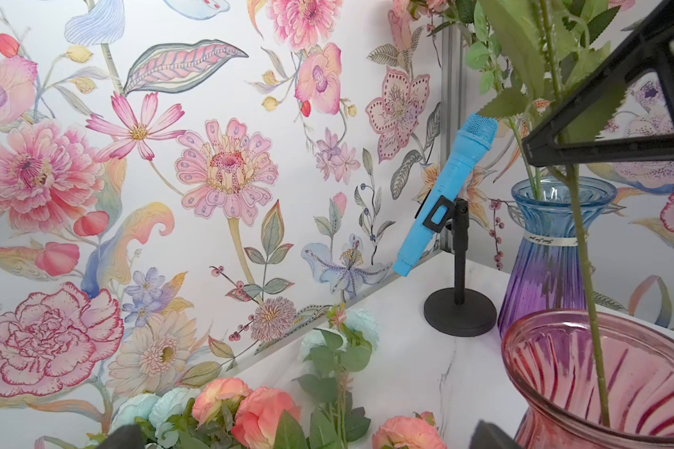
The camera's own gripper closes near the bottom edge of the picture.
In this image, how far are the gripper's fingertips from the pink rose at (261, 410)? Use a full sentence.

The distance from the fingertips to the pink rose at (261, 410) is 296mm.

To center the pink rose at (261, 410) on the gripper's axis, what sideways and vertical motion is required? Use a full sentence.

The alignment correction needed for the pink rose at (261, 410) in the end effector's frame is 51mm to the left and 219mm down.

